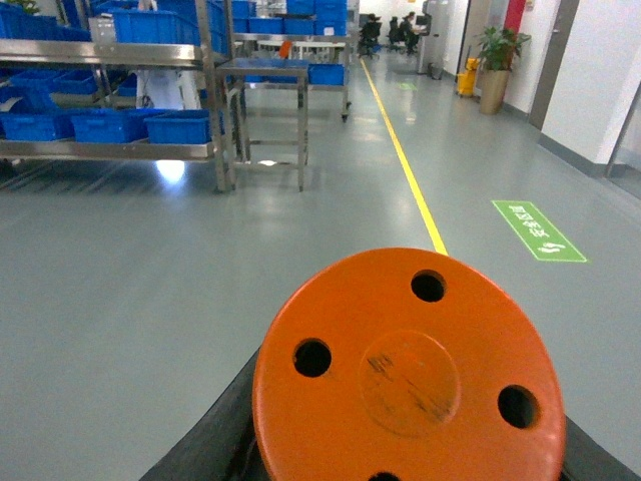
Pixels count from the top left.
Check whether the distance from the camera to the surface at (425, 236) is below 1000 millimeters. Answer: no
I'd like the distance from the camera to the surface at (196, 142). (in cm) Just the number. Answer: 244.6
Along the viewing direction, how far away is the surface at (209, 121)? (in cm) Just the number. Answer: 247.6
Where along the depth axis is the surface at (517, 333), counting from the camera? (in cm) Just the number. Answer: 6.8
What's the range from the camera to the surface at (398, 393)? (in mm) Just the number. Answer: 72
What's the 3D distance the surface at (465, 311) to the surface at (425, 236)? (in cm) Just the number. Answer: 226.0
